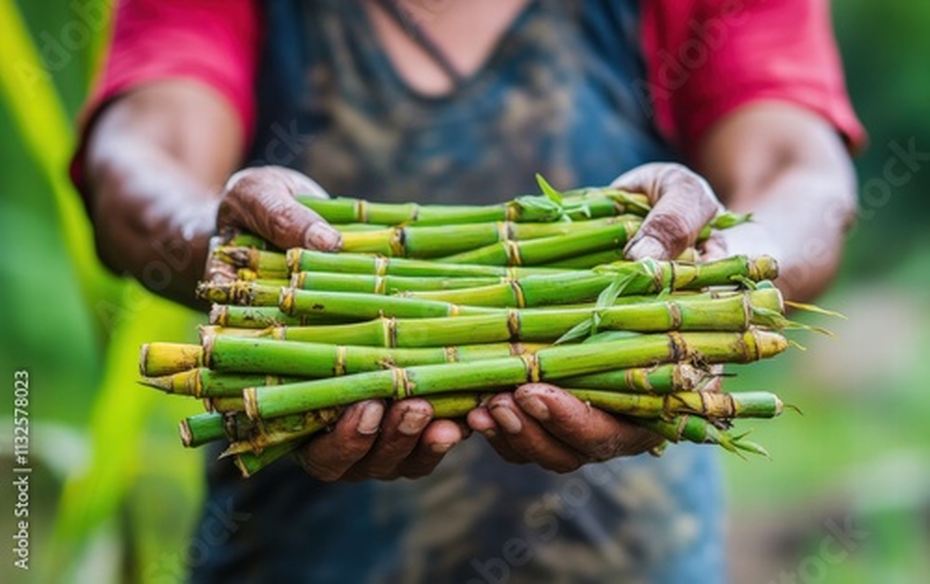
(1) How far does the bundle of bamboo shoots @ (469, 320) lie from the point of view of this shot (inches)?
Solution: About 43.5 in
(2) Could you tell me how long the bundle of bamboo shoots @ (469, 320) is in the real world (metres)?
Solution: About 0.340 m
